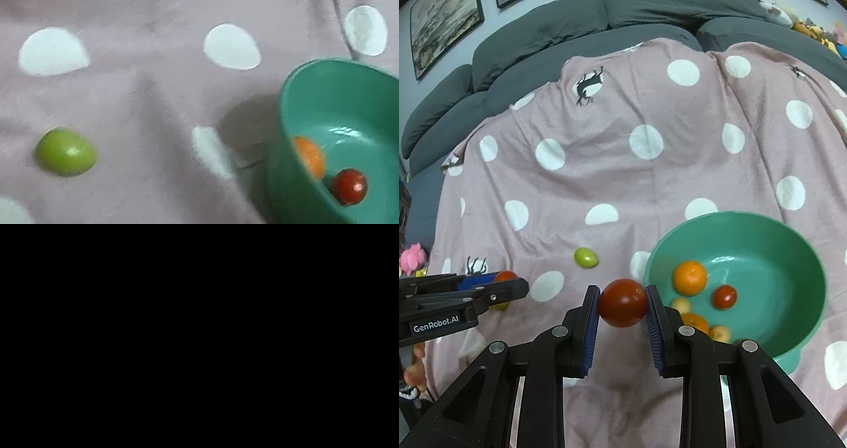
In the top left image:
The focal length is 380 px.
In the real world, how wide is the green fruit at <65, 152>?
About 4.3 centimeters.

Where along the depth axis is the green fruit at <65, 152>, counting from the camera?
About 26.8 centimeters.

